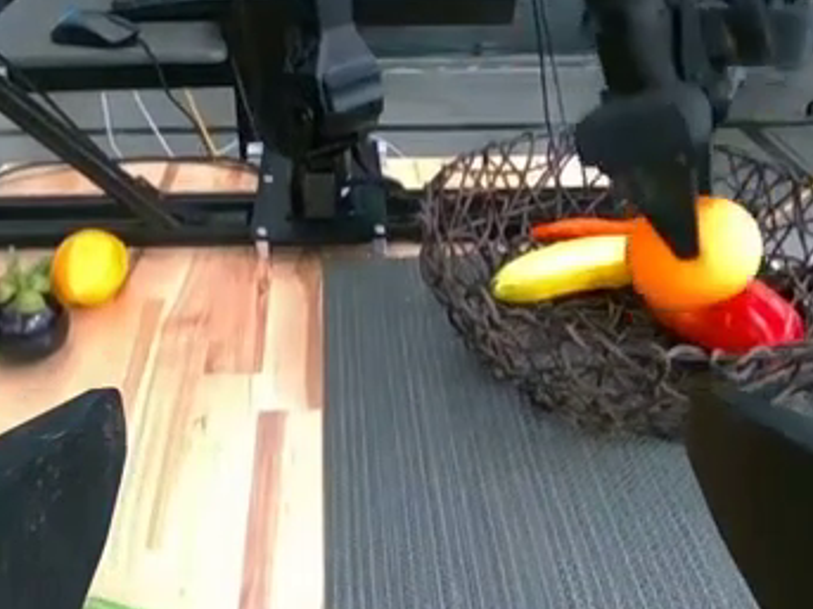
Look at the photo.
Operator: Must the end effector translate rightward to align with the orange near (690, 252)?
Robot: yep
Operator: Report the distance the orange near (690, 252) lies ahead of the fingertips along the gripper's heading.
Robot: 35.0 cm
